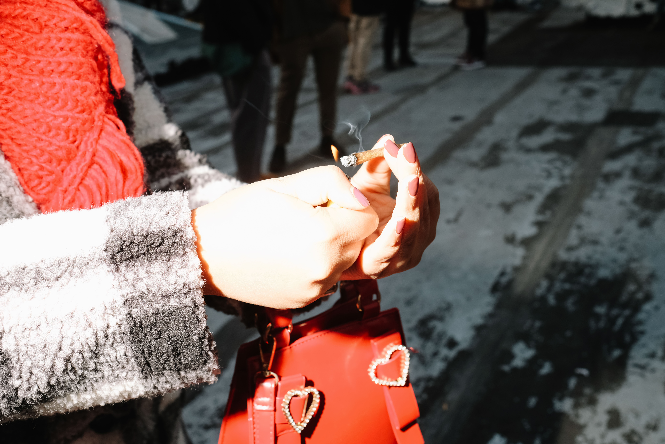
- Find the depth of the pearl heart buckle at (304, 412). (in millimetres)
- 393 millimetres.
- How far is the point at (76, 333) from me, looking through this camera? (in millimetres)
- 301 millimetres.
- Camera-to-point at (381, 326) range? (in millimetres)
- 436 millimetres.
